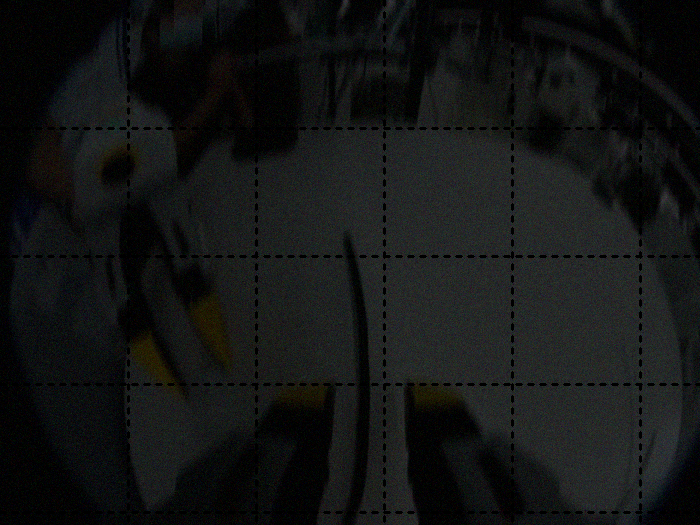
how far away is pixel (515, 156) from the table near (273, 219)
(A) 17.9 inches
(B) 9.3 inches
(A) 17.9 inches
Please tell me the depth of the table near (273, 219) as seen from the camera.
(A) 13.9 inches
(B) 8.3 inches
(B) 8.3 inches
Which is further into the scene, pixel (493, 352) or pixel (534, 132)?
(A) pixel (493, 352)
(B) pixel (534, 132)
(B) pixel (534, 132)
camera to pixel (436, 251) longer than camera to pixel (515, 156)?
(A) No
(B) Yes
(A) No
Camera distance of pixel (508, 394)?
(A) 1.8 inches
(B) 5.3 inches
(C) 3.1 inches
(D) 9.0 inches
(B) 5.3 inches
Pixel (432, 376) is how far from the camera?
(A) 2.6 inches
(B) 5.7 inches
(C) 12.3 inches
(B) 5.7 inches
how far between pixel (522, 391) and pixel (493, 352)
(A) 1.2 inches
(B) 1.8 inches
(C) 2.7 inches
(B) 1.8 inches
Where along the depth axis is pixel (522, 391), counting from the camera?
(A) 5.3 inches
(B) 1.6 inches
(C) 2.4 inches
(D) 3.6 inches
(A) 5.3 inches
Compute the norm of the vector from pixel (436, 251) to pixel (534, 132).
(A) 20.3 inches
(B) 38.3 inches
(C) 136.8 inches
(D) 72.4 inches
(C) 136.8 inches
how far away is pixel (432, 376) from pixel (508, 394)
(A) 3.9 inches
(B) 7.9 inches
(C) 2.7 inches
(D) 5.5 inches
(C) 2.7 inches
